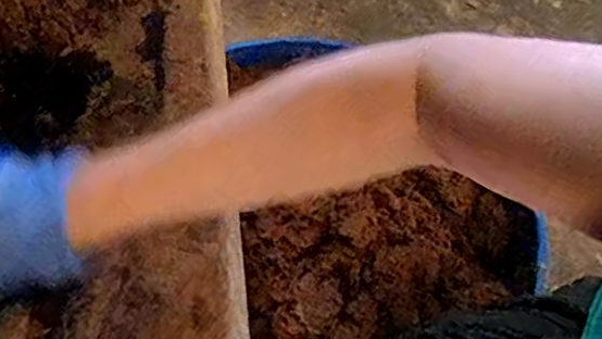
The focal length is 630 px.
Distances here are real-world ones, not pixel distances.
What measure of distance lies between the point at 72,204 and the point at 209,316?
103 millimetres

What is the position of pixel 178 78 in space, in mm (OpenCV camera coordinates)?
(-93, -69, 471)

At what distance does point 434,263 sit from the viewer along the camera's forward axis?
1.908 feet

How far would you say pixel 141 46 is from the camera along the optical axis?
1.618 ft

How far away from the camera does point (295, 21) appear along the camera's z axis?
3.264 ft

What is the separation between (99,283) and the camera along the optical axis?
39.0 cm

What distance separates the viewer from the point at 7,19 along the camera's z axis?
0.486m

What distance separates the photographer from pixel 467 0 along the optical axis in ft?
3.361

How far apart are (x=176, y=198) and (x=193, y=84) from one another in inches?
5.90

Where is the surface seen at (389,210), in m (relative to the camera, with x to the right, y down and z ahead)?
(0.081, 0.036, 0.593)

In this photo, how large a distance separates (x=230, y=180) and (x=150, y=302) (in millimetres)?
94

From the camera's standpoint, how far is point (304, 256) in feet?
1.834

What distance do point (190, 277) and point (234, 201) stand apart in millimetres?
65

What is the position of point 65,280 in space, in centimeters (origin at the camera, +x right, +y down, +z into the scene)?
(-11.7, 5.4, 32.0)

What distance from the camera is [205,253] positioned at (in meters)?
0.392

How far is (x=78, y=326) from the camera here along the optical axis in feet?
1.241

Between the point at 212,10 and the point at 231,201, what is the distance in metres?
0.237
